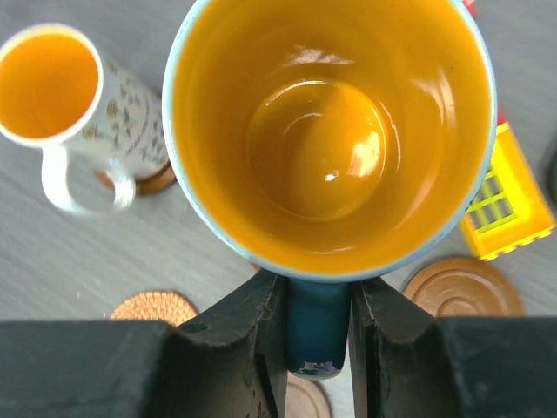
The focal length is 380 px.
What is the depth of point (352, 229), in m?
0.126
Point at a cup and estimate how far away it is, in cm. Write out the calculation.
Location: (71, 106)
Endpoints: (37, 148), (136, 76)
Size in pixels = √((136 − 37)² + (148 − 76)²) = 122 px
Actual size ≈ 9.0 cm
Depth = focal length × actual size ÷ size in pixels = 380 × 9.0 ÷ 122 = 28.0 cm
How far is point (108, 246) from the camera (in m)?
0.373
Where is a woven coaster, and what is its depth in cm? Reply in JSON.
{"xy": [161, 305], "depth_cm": 35.5}
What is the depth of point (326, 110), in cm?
13.5
